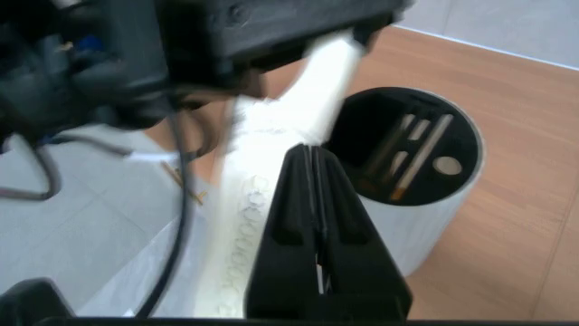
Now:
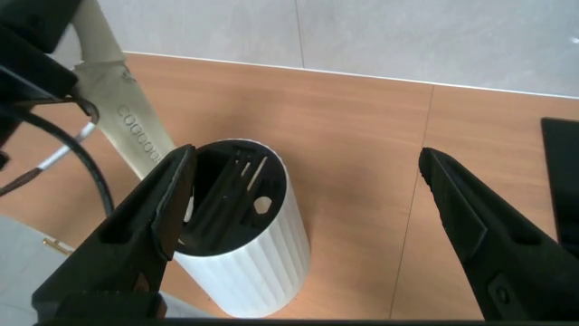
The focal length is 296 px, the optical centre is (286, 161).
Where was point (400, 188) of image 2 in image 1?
[553, 191]
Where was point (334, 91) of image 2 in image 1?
[475, 66]
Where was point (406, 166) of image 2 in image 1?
[565, 168]
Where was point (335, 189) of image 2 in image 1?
hidden
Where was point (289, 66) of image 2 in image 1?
[423, 31]
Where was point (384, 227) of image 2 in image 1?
[529, 229]
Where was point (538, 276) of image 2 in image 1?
on the gripper
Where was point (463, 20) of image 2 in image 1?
out of view
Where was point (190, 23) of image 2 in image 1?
out of view
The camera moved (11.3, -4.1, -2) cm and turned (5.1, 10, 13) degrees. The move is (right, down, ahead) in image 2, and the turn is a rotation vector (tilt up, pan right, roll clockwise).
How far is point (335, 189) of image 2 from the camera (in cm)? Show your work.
Same point in image 1: hidden, so can't triangulate
Estimated depth ≈ 50.1 cm
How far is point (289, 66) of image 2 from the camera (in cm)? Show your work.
Same point in image 1: (423, 31)
Lens distortion: small
Corrected for the turn = (423, 31) rotated by (-5.1, -10, -13) degrees = (335, 48)
Disparity in x = 335 - 289 = 46 px
Pixels from centre = 335 - 286 = 49 px
Depth = (focal length × move right - pixels from centre × move ahead) / disparity = (296 × 11.3 - 49 × (-2)) / 46 = (3344.8 - (-98)) / 46 = 3442.8 / 46 = 74.8 cm
